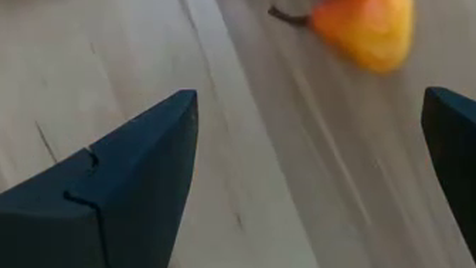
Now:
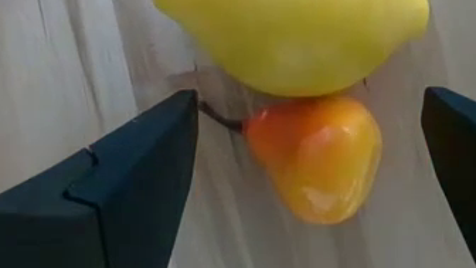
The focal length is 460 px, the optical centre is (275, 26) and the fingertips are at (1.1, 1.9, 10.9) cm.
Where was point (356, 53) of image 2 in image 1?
out of view
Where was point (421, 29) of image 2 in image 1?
out of view
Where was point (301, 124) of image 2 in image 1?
out of view
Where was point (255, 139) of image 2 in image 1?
[319, 21]
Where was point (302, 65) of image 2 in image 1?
out of view
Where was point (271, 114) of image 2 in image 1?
[326, 4]
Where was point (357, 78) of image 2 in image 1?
out of view
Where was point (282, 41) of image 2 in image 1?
out of view
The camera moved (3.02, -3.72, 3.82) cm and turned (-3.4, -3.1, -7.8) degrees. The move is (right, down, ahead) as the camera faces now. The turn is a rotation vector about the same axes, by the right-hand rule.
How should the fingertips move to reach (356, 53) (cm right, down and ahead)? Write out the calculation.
Match in image 1: out of view, so can't triangulate
Estimated depth ≈ 10.1 cm
Right of the camera = (x - centre x) * depth / focal length = (356 - 275) * 10.1 / 460 = 1.8 cm
Down from the camera = (y - centre y) * depth / focal length = (53 - 26) * 10.1 / 460 = 0.6 cm
Offset = (right, down, depth) - fingertips = (1.8, 0.6, 10.1) - (1.1, 1.9, 10.9) = (0.7, -1.3, -0.8) cm
Between the fingers? maybe
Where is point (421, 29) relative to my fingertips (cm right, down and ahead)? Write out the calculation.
Match in image 1: out of view, so can't triangulate
Estimated depth ≈ 10.8 cm
Right of the camera = (x - centre x) * depth / focal length = (421 - 275) * 10.8 / 460 = 3.4 cm
Down from the camera = (y - centre y) * depth / focal length = (29 - 26) * 10.8 / 460 = 0.1 cm
Offset = (right, down, depth) - fingertips = (3.4, 0.1, 10.8) - (1.1, 1.9, 10.9) = (2.3, -1.8, -0.1) cm
Between the fingers? maybe
